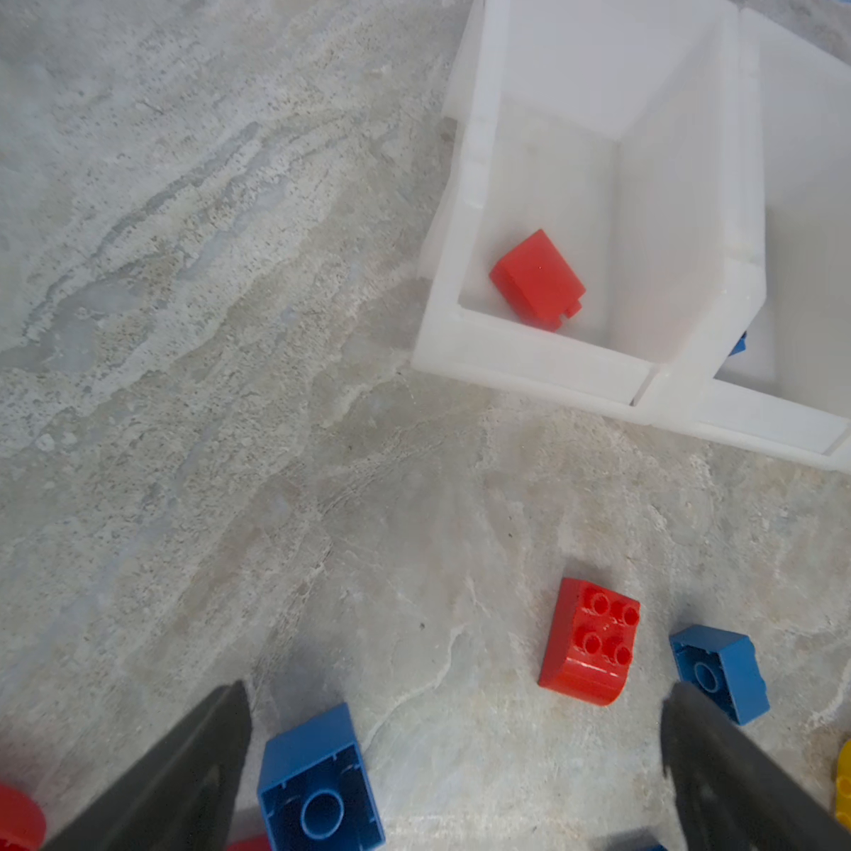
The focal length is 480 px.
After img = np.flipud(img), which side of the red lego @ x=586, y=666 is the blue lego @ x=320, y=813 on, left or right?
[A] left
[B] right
A
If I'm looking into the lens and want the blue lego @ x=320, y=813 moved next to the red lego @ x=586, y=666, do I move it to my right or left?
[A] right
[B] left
B
